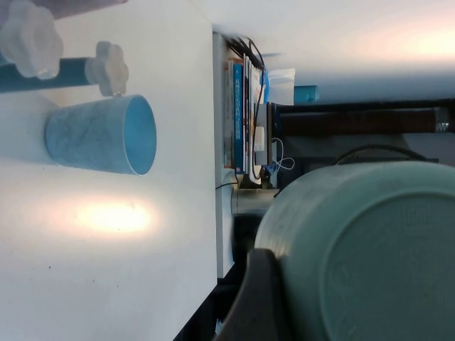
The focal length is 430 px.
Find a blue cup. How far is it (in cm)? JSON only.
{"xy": [108, 135], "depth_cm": 40.1}
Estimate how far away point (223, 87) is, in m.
1.176
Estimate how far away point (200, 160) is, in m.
0.951
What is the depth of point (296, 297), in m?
0.093
